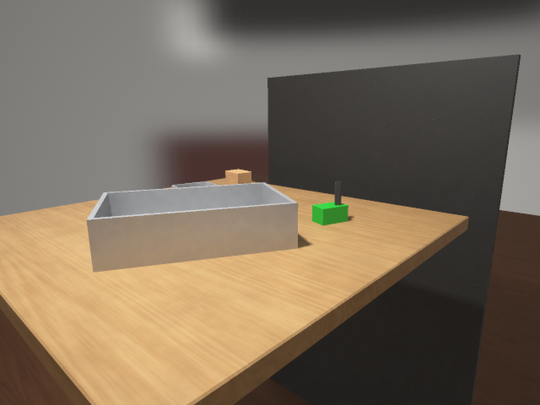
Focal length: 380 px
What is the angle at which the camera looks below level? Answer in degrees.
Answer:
13
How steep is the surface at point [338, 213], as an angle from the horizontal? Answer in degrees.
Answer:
90
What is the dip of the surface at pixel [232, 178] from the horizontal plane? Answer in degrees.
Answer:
90
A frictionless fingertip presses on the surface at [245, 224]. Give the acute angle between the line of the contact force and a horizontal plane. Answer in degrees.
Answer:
0
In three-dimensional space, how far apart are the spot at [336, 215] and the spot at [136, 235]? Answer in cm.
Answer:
38.4
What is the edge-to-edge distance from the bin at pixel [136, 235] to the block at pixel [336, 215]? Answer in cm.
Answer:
8.4
